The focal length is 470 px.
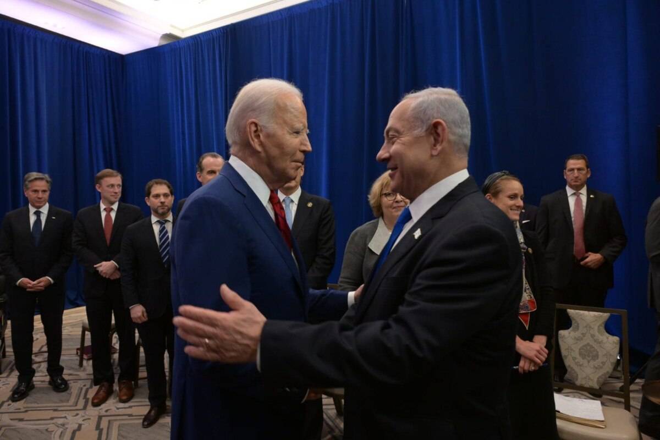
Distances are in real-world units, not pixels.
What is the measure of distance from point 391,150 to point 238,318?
61cm

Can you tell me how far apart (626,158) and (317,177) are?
3331mm

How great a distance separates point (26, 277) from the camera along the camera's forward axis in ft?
12.1

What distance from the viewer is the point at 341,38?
567 cm

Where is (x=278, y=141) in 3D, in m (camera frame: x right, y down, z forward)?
(-0.14, -0.22, 1.29)

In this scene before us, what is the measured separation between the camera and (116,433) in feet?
9.64

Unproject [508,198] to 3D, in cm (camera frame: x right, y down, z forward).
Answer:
(90, -11, 236)

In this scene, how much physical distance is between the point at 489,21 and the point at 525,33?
1.26 ft

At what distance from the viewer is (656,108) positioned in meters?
4.04

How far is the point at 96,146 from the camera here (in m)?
7.61

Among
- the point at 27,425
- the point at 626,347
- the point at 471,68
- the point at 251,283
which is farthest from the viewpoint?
the point at 471,68

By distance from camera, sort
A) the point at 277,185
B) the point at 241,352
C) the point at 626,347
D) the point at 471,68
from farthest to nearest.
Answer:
the point at 471,68 → the point at 626,347 → the point at 277,185 → the point at 241,352

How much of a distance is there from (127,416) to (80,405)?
0.45m

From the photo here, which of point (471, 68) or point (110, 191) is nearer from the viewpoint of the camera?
point (110, 191)

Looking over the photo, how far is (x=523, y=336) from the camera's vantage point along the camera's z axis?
2.14 meters

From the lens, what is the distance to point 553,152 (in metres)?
4.46

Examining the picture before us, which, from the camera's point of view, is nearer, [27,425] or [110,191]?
[27,425]

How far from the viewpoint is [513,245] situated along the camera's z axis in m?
1.03

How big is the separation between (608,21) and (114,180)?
14.8ft

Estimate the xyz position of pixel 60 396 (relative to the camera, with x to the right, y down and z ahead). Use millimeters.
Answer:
(-2051, 1344, 3555)

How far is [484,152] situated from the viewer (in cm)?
475

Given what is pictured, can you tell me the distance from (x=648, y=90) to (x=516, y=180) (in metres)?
2.61

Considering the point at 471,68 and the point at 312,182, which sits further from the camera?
the point at 312,182
